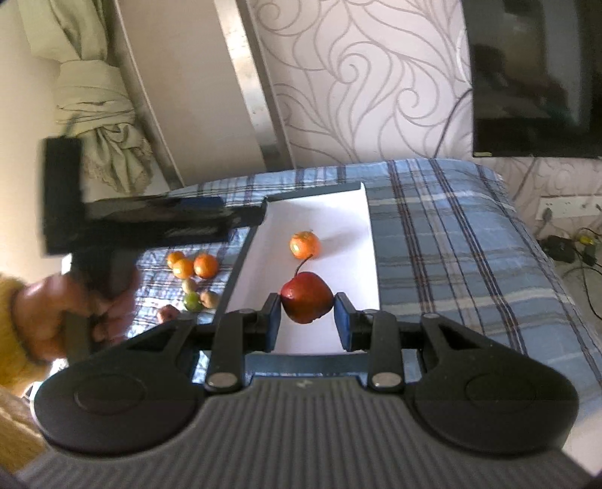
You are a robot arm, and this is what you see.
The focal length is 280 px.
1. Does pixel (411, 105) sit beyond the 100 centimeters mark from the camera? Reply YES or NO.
NO.
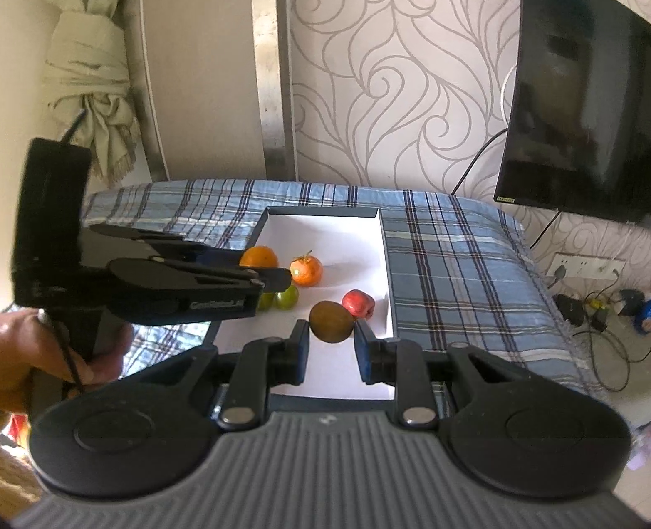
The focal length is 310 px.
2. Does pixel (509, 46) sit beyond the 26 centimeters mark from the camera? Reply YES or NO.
YES.
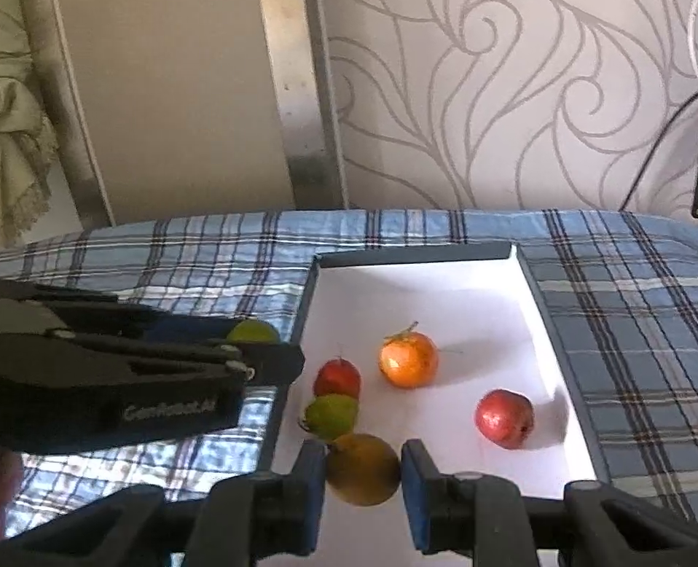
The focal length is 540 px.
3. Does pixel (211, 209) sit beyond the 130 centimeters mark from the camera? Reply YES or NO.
NO.
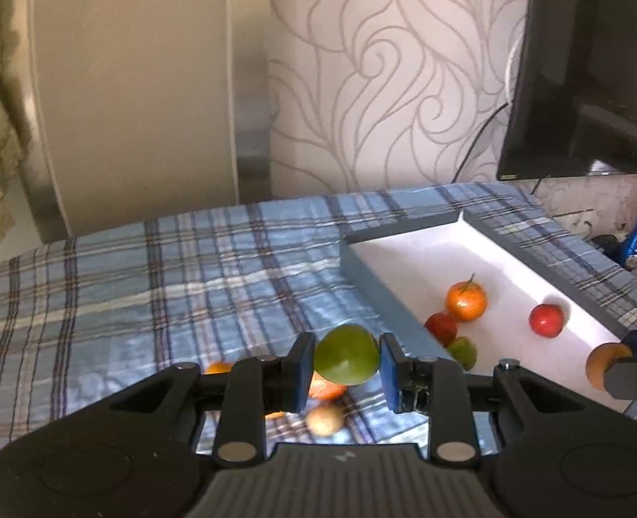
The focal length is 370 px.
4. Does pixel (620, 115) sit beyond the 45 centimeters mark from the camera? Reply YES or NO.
YES.
